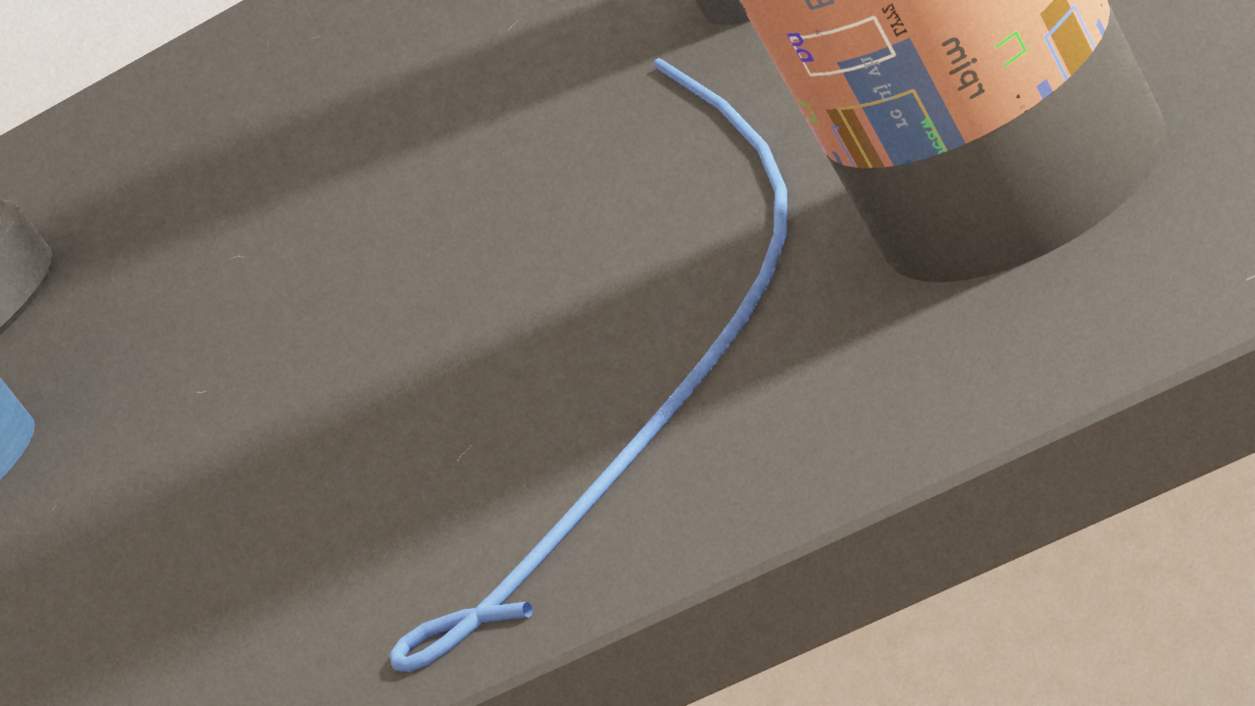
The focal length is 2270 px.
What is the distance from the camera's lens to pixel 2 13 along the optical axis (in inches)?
53.34

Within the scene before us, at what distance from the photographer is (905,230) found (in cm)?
62.4

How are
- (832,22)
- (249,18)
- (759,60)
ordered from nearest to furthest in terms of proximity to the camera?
(832,22) → (759,60) → (249,18)

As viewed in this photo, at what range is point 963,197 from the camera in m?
0.606

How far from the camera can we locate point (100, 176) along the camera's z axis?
1.169 meters

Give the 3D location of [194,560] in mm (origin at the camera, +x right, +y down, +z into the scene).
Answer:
(-140, 67, 735)

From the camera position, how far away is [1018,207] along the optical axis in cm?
60.6

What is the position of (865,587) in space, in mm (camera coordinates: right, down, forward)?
(59, 58, 565)

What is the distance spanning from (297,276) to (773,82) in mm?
215

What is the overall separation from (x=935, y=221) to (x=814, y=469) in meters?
0.080

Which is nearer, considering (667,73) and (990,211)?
(990,211)

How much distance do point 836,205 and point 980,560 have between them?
0.173m

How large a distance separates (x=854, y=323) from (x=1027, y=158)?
0.071 m

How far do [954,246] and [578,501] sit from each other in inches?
4.90

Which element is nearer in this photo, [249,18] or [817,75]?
[817,75]

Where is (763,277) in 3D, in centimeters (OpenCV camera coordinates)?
(4.1, -2.2, 68.0)

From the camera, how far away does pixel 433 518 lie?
67.3 centimetres

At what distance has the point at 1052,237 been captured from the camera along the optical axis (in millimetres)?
610

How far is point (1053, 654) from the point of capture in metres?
1.588

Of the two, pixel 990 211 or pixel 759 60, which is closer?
pixel 990 211

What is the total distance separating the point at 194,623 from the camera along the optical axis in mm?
699

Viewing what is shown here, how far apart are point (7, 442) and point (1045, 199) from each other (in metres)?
0.463

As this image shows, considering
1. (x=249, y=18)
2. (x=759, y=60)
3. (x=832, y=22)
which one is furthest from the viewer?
(x=249, y=18)
